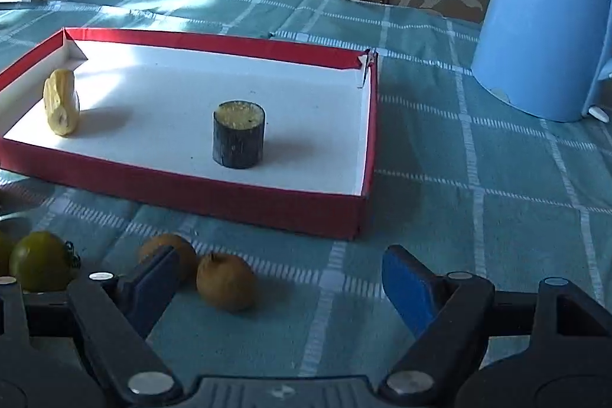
Q1. The camera is staying still. Which way should the red tray @ (191, 188) move so it's centred from side to side in the photo? Answer in JSON.
A1. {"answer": "right"}

Q2. Is the dark cut cylinder slimmer than 0.6 inches? Answer in JSON.
A2. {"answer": false}

Q3. what's the camera-frame offset from the red tray @ (191, 188) to the dark cut cylinder @ (238, 133) (left/right, up/down, forward/back)? Report lengths in inches. Positive means left and up and forward. Answer in JSON.
A3. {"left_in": -0.9, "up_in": 1.3, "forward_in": 1.3}

